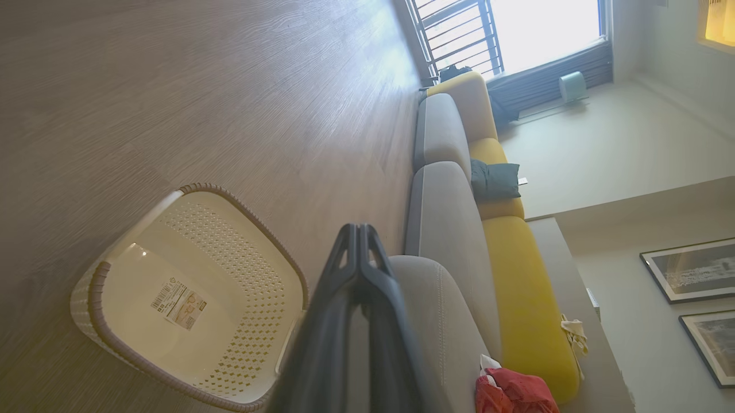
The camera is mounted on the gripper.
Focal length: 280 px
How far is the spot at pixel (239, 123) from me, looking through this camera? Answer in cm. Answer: ~66.0 cm.
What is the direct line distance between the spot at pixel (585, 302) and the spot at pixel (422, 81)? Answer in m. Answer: ~2.446 m.
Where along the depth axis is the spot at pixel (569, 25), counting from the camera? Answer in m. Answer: ~2.673 m.
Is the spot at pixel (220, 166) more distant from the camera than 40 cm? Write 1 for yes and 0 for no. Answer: 1
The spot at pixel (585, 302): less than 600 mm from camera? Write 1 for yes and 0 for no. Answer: 0
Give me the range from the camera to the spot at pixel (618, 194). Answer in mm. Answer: ~1871 mm.
